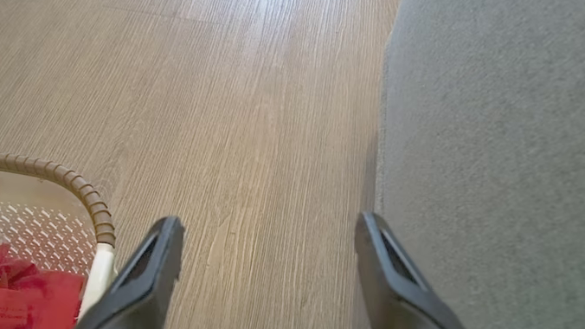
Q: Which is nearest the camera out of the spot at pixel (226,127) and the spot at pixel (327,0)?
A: Looks like the spot at pixel (226,127).
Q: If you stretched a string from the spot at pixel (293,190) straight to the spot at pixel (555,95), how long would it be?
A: Around 32.7 cm, point to point.
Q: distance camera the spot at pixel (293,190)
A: 45.8 cm, roughly.
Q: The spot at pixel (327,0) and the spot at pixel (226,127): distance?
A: Straight line: 28.5 cm.
